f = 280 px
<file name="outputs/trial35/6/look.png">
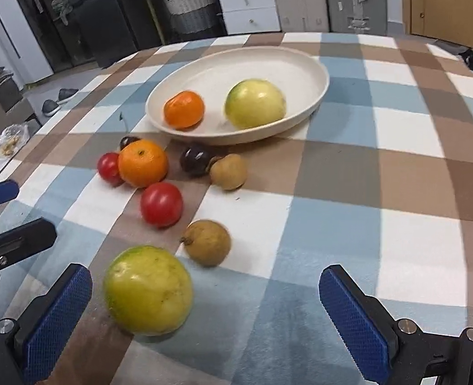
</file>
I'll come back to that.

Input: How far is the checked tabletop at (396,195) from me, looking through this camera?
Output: From the viewpoint of this photo, the checked tabletop at (396,195) is 22.7 cm away.
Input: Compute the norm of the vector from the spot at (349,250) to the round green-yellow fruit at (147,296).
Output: The estimated distance from the round green-yellow fruit at (147,296) to the spot at (349,250) is 15.2 cm.
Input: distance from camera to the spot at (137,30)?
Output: The camera sees the spot at (137,30) at a depth of 215.0 cm.
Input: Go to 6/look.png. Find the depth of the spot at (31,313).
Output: Along the camera's viewing axis, the spot at (31,313) is 6.6 cm out.
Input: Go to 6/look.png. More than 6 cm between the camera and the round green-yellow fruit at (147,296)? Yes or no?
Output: Yes.
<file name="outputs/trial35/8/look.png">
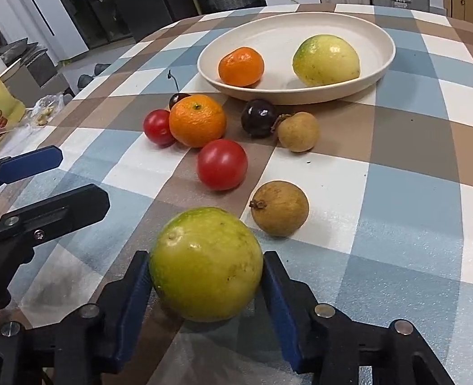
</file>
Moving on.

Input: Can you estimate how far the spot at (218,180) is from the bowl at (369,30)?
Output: The distance separating the bowl at (369,30) and the spot at (218,180) is roughly 30.6 cm.
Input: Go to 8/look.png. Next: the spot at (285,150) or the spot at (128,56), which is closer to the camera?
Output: Of the spot at (128,56) and the spot at (285,150), the one nearer the lens is the spot at (285,150).
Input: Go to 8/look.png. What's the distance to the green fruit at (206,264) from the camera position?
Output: Looking through the camera, the green fruit at (206,264) is about 10.1 cm away.
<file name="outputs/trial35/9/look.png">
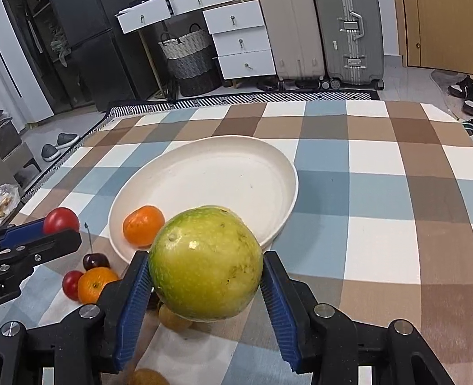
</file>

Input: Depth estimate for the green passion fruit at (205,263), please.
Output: The image puts the green passion fruit at (205,263) at a depth of 9.5 cm.
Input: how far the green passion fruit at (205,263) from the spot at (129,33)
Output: The Euclidean distance from the green passion fruit at (205,263) to the spot at (129,33) measures 250.8 cm.
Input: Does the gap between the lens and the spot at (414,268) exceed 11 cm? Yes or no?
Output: Yes.
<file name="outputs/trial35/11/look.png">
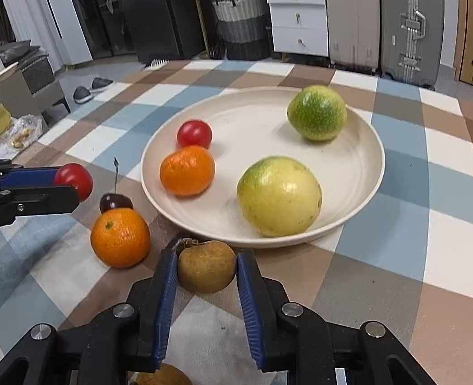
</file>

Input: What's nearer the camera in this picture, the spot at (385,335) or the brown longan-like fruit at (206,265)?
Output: Of the spot at (385,335) and the brown longan-like fruit at (206,265), the lower depth value goes to the spot at (385,335).
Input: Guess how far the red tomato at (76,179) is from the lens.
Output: The z-distance from the camera to the red tomato at (76,179) is 14.3 cm.
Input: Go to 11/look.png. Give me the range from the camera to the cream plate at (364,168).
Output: The camera is separated from the cream plate at (364,168) by 26.0 cm.
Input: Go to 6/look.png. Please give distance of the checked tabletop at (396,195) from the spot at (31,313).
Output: The 3D distance between the checked tabletop at (396,195) and the spot at (31,313) comes to 27.2 cm.
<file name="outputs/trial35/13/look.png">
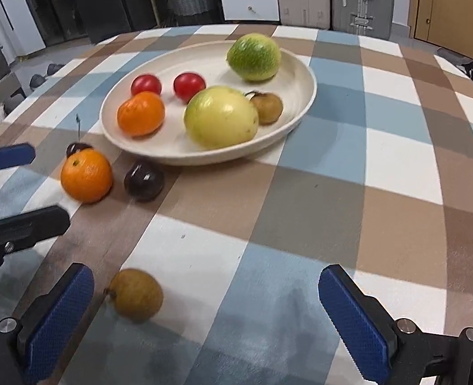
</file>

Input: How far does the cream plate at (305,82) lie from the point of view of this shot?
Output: The depth of the cream plate at (305,82) is 29.6 cm.
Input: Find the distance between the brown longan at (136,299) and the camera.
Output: The brown longan at (136,299) appears at a camera distance of 15.2 cm.
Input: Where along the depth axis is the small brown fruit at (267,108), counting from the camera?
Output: The small brown fruit at (267,108) sits 26.3 cm from the camera.
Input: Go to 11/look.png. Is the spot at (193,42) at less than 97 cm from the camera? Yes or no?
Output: No.
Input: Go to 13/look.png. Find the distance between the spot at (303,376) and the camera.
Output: Seen from the camera, the spot at (303,376) lies at a depth of 14.0 cm.
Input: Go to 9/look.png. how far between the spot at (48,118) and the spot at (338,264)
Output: The spot at (338,264) lies at a distance from the spot at (48,118) of about 434.4 cm.
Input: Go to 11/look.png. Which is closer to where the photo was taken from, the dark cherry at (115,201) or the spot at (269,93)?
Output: For the dark cherry at (115,201) versus the spot at (269,93), closer to the camera is the dark cherry at (115,201).
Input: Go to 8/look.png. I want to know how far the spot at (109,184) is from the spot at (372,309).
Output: A straight line from the spot at (109,184) to the spot at (372,309) would be 26.3 cm long.
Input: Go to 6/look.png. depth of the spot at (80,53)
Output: The camera is separated from the spot at (80,53) by 263.4 cm.
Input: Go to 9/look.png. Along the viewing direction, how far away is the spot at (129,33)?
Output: Along the camera's viewing axis, the spot at (129,33) is 197.2 cm out.
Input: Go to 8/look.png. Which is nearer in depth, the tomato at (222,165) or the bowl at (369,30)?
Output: Between the tomato at (222,165) and the bowl at (369,30), the one that comes first in depth is the tomato.
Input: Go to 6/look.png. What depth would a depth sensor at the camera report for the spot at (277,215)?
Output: The spot at (277,215) sits 23.9 cm from the camera.
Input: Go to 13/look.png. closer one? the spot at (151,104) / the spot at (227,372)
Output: Of the spot at (227,372) and the spot at (151,104), the one nearer the lens is the spot at (227,372).
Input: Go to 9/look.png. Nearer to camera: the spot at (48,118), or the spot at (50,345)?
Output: Between the spot at (48,118) and the spot at (50,345), the one more in the foreground is the spot at (50,345).
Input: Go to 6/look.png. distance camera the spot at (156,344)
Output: Along the camera's viewing axis, the spot at (156,344) is 17.7 cm out.
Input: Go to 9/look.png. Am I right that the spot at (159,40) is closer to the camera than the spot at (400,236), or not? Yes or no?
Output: No.
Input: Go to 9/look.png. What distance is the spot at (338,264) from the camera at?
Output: The camera's distance to the spot at (338,264) comes out to 26.3 cm.
